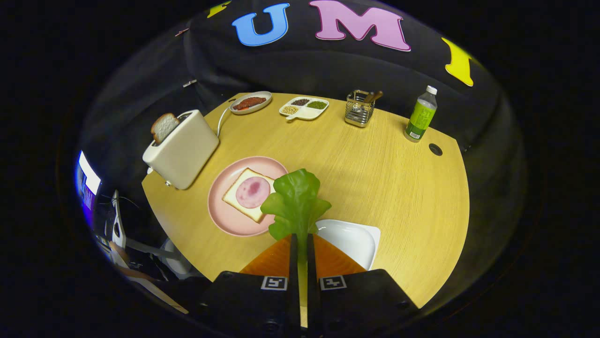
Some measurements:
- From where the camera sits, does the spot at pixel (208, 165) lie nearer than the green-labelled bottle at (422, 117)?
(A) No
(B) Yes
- A
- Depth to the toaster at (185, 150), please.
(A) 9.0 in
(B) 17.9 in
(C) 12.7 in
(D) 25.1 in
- C
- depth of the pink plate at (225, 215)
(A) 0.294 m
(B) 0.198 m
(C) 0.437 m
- A
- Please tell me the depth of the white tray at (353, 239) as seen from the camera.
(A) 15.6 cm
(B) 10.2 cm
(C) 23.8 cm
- C
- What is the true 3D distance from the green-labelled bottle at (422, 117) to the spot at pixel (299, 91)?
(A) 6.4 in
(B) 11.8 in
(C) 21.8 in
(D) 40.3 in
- C
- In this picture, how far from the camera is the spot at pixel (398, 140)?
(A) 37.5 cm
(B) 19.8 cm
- A
